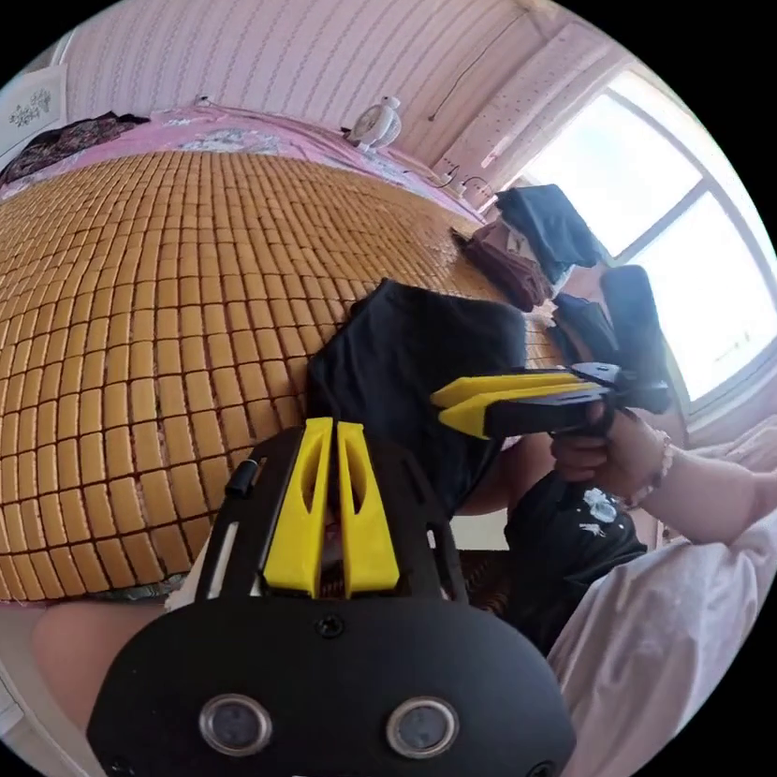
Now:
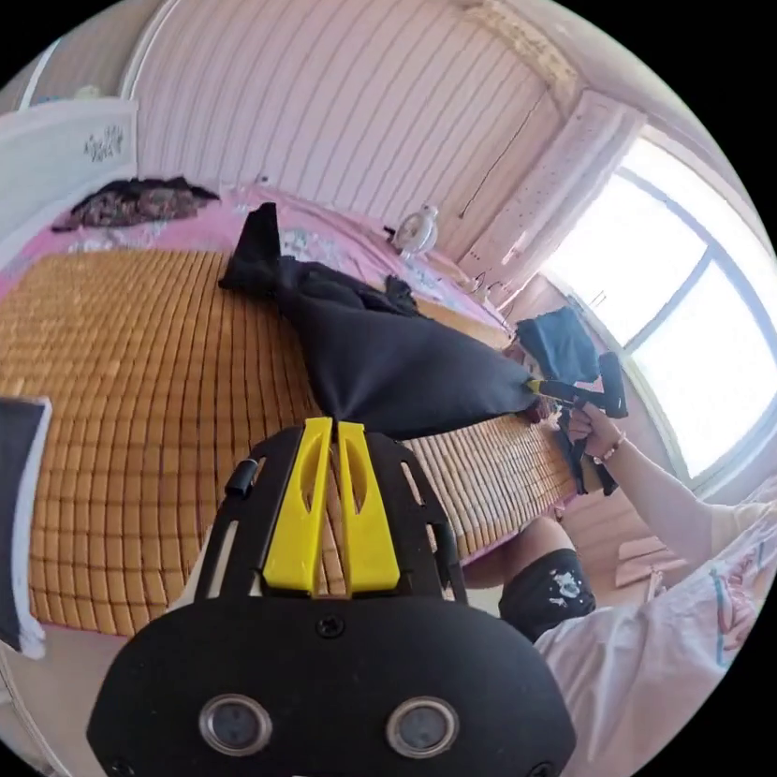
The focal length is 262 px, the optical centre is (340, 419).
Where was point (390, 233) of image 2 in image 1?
[347, 131]
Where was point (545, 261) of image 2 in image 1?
[526, 164]
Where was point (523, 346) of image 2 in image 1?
[507, 221]
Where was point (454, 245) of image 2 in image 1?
[425, 150]
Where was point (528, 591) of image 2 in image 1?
[544, 512]
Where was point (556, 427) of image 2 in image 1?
[552, 323]
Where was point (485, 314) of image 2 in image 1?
[461, 209]
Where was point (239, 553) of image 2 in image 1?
on the gripper
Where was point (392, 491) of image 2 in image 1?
on the gripper
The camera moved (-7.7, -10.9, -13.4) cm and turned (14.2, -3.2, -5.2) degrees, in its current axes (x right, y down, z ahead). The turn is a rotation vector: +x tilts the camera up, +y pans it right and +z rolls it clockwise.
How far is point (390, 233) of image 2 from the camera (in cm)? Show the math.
Match in image 1: (347, 131)
Lens distortion: too large to triangulate
Depth ≈ 135.8 cm
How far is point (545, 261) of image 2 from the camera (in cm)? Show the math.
Match in image 1: (526, 164)
Lens distortion: too large to triangulate
Depth ≈ 132.0 cm
